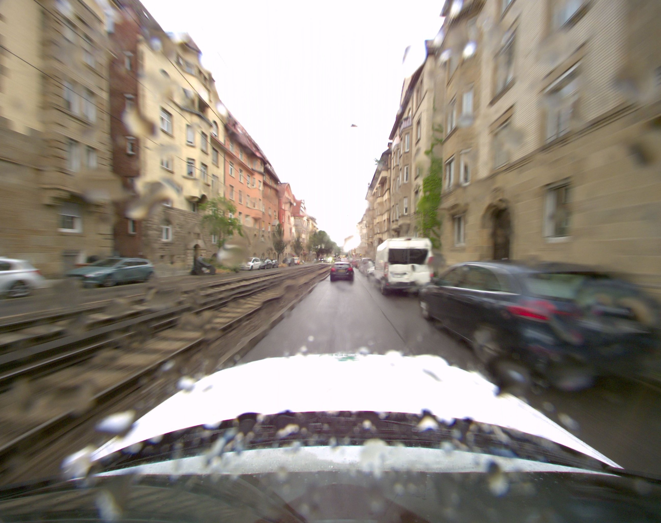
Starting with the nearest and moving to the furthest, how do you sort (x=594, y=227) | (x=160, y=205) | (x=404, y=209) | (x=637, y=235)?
(x=637, y=235) < (x=594, y=227) < (x=160, y=205) < (x=404, y=209)

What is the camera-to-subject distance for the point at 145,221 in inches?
803

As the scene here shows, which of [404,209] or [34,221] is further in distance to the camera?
[404,209]

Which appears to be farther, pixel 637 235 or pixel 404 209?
pixel 404 209

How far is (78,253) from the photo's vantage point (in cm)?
1547

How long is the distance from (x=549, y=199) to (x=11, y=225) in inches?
921

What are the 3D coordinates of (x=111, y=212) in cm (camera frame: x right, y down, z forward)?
(-1558, -323, 1724)

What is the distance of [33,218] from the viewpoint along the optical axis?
1299cm

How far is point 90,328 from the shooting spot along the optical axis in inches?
189

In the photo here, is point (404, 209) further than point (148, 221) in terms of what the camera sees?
Yes

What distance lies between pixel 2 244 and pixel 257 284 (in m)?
11.8

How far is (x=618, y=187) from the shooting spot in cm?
604

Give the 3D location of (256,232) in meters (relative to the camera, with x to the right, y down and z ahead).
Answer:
(-14.44, -4.95, 45.69)

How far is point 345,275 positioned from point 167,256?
17240 millimetres

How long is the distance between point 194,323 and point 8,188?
1462 cm

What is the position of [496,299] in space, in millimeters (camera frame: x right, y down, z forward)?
(2165, 518, 3318)

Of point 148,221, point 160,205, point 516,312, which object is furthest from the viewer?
point 160,205

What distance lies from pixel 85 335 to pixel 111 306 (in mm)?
3720

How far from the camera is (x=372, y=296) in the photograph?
1052 cm

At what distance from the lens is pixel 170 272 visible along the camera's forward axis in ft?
75.6

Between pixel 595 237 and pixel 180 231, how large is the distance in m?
28.6

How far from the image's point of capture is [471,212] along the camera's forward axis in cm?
1307

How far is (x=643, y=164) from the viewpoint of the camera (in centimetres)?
555
